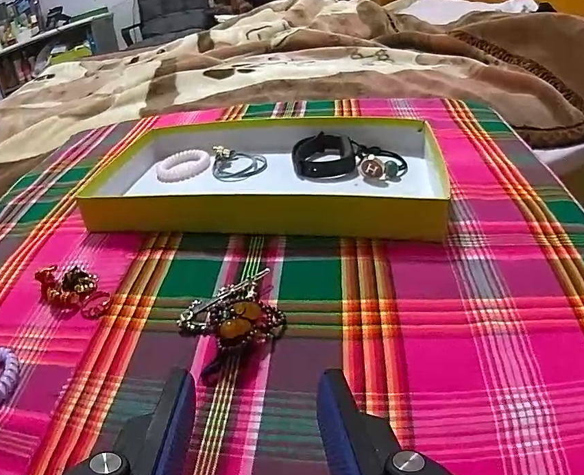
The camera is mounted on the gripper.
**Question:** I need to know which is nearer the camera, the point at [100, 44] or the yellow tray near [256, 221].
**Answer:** the yellow tray near [256, 221]

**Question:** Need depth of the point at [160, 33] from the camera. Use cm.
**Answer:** 228.7 cm

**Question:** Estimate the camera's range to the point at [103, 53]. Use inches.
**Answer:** 85.9 in

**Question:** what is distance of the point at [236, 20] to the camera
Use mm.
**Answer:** 1469 mm

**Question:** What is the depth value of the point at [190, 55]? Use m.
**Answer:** 1.121 m

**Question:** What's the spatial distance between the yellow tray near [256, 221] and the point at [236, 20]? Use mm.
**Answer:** 1454 mm

